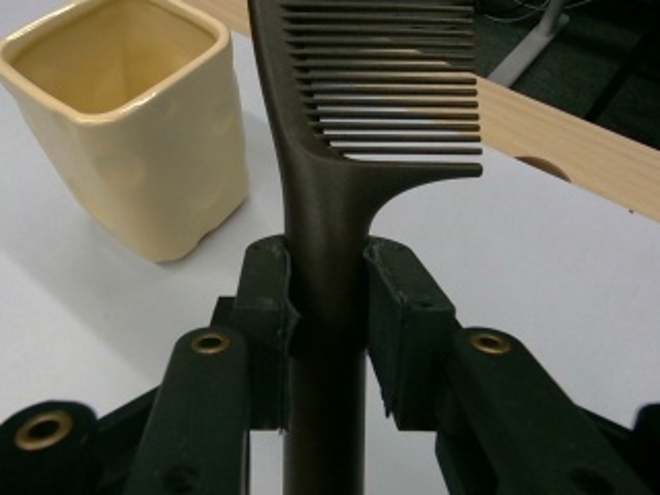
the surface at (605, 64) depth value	1410 mm
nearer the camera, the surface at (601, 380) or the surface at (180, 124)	the surface at (180, 124)
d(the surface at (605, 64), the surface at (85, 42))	1587 mm
